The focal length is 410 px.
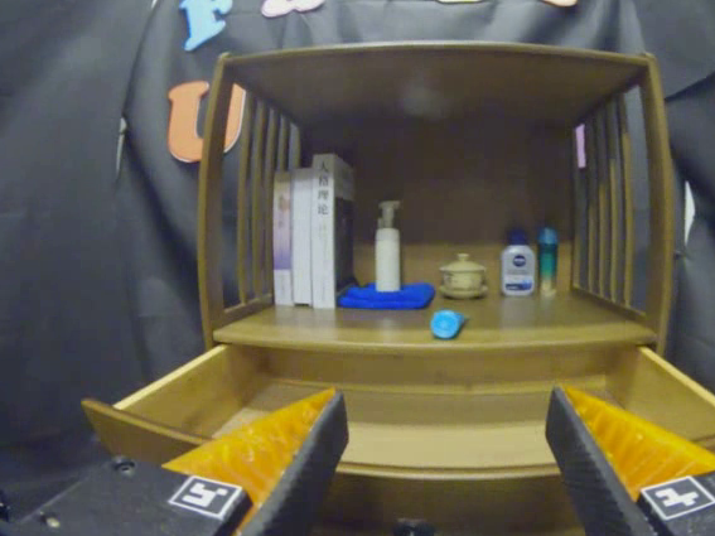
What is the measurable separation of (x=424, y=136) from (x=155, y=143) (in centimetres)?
90.5

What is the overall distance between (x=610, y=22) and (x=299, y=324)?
134.1 centimetres

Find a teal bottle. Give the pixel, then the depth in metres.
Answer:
(547, 260), 0.695 metres

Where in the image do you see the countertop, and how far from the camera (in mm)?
(520, 326), 489 mm

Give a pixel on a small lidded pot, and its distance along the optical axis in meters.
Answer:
[463,276], 0.676 meters

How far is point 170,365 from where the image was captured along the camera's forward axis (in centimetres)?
122.6

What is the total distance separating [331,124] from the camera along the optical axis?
0.742m

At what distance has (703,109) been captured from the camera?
0.656m

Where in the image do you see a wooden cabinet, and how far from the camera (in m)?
(434,192), 0.750 m

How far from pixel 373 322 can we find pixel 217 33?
1.257 meters

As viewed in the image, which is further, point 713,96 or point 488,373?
point 713,96

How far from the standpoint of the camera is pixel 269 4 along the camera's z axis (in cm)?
109.9

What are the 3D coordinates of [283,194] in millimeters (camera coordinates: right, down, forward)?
(-126, -133, 651)

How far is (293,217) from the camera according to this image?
0.649 m

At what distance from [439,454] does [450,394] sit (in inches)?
6.05

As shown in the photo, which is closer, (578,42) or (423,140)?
(423,140)

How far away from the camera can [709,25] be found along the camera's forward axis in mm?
519

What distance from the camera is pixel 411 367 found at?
545 millimetres

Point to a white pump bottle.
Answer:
(387, 249)

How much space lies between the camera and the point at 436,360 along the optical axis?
0.535m

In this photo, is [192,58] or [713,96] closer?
[713,96]

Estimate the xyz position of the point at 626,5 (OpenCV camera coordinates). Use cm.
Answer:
(82.3, -100.2, 83.3)
